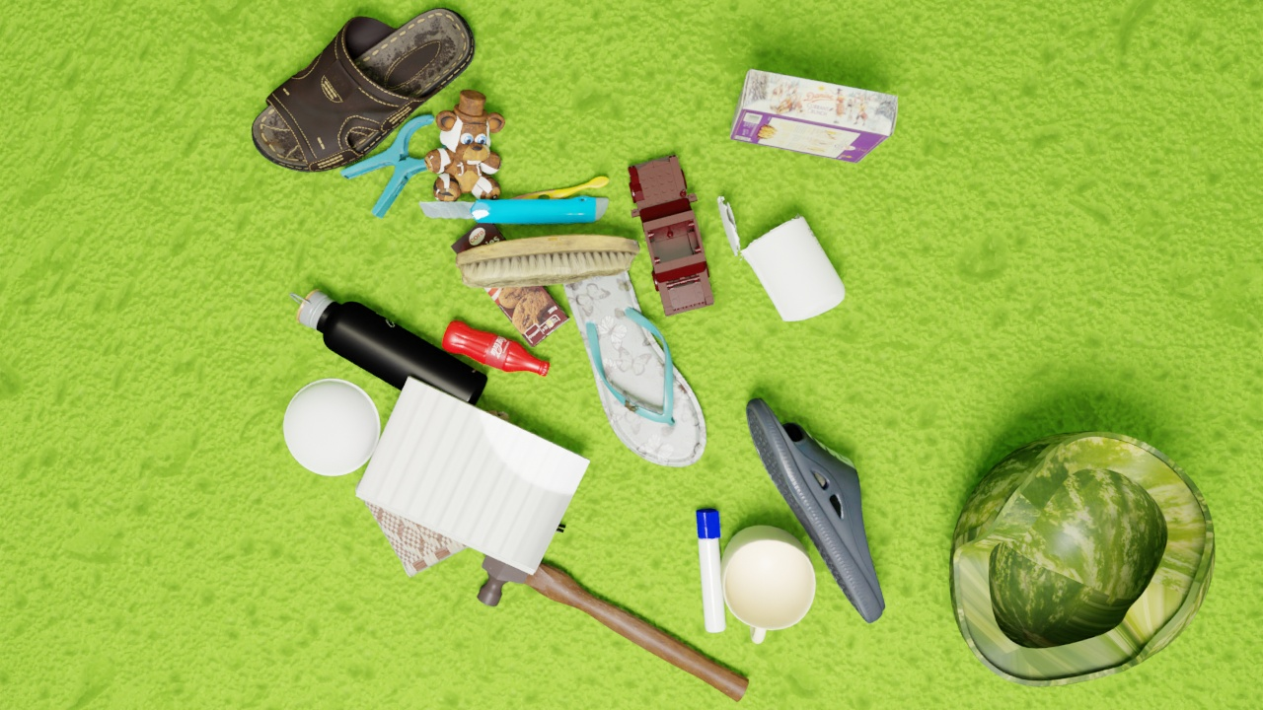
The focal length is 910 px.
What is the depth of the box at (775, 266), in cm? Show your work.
Edge pixels: (722, 196), (797, 321)
Actual size across the view ≈ 15.5 cm
Size in the image = √((797 − 722)² + (321 − 196)²) = 146 px
Distance = focal length × actual size ÷ size in the image = 910 × 15.5 ÷ 146 = 96.6 cm
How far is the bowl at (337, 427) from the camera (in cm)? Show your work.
Edge pixels: (282, 427), (380, 427)
Actual size across the view ≈ 10.9 cm
Size in the image = 380 − 282 = 98 px
Distance = focal length × actual size ÷ size in the image = 910 × 10.9 ÷ 98 = 101.2 cm
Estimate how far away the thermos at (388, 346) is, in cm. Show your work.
Edge pixels: (291, 296), (477, 402)
Actual size across the view ≈ 23.4 cm
Size in the image = √((477 − 291)² + (402 − 296)²) = 214 px
Distance = focal length × actual size ÷ size in the image = 910 × 23.4 ÷ 214 = 99.5 cm
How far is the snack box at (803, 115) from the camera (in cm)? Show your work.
Edge pixels: (738, 103), (892, 131)
Actual size across the view ≈ 16.1 cm
Size in the image = √((892 − 738)² + (131 − 103)²) = 157 px
Distance = focal length × actual size ÷ size in the image = 910 × 16.1 ÷ 157 = 93.3 cm
